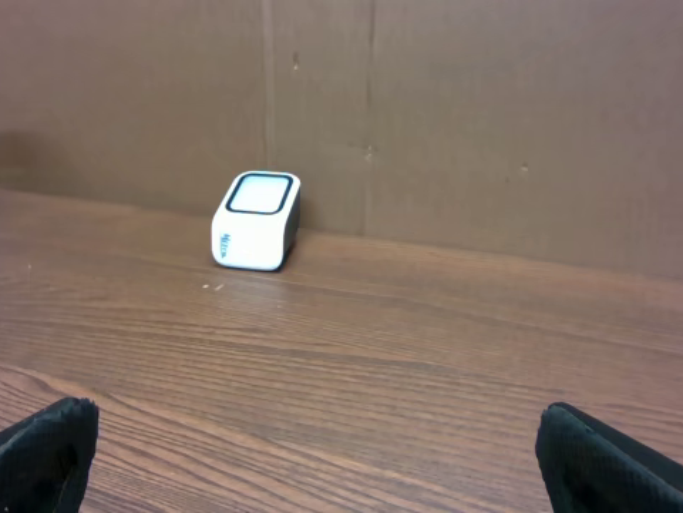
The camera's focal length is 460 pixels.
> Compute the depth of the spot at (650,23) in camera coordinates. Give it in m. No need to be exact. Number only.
0.47
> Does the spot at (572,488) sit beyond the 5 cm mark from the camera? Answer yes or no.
yes
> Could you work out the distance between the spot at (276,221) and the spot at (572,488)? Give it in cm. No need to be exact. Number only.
47
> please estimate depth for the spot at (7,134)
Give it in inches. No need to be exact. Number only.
31
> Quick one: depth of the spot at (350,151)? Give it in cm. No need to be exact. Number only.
62
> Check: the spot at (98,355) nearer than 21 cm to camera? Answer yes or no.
no
